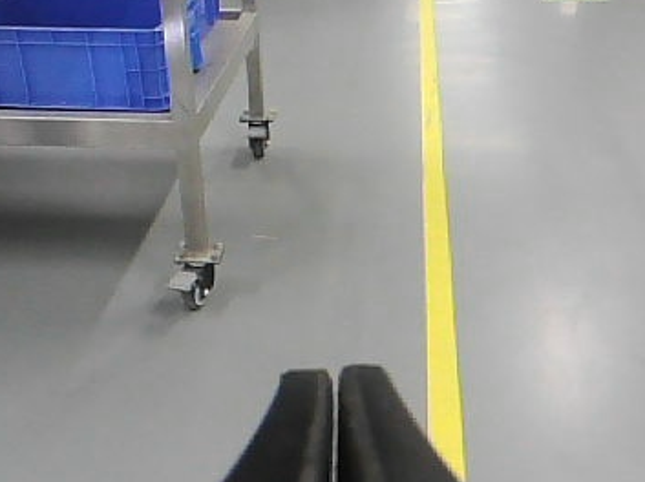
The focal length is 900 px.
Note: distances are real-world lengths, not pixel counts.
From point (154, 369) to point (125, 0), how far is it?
878 mm

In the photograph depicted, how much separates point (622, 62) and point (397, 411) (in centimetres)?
319.8

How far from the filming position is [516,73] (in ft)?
9.86

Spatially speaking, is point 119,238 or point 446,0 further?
point 446,0

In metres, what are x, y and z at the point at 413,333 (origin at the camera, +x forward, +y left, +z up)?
(1.749, -0.176, -0.178)

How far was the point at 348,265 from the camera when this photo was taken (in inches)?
71.03

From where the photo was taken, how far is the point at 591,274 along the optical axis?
6.269ft

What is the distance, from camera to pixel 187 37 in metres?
1.45

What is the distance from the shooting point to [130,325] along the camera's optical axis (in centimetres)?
162.7

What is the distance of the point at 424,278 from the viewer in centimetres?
191.6

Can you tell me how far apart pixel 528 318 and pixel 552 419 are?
0.29 meters

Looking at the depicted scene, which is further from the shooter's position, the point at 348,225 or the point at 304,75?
the point at 304,75

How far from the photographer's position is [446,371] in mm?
1645

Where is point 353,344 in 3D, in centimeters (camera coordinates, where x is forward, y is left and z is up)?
(156.5, -5.4, -17.8)

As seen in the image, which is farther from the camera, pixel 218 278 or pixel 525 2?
pixel 525 2

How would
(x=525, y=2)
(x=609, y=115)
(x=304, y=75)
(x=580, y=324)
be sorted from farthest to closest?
(x=525, y=2), (x=304, y=75), (x=609, y=115), (x=580, y=324)

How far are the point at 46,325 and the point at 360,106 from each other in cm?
128.3

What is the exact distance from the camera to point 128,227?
1964 millimetres

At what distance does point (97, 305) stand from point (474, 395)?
70.6cm

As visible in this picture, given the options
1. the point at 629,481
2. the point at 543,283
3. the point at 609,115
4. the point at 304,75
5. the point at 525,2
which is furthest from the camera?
the point at 525,2

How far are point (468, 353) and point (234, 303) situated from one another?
445 millimetres

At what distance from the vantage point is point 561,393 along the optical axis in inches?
62.29

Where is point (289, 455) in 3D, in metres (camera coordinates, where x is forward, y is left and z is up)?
(0.089, 0.003, -0.021)
